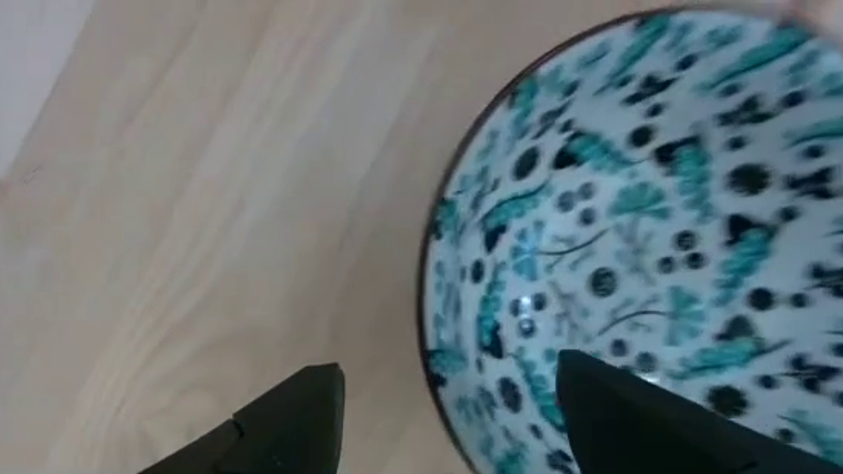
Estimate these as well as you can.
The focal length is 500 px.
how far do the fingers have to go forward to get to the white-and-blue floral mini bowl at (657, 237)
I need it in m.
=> 0.053
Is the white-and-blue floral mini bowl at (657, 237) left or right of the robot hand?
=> right
